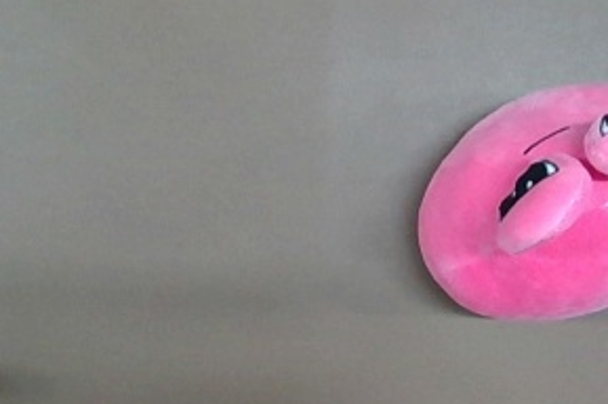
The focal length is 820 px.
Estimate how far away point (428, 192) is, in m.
0.59
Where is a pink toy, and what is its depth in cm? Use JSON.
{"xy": [554, 205], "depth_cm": 46.1}
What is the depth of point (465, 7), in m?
0.61
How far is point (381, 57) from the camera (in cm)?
61.6
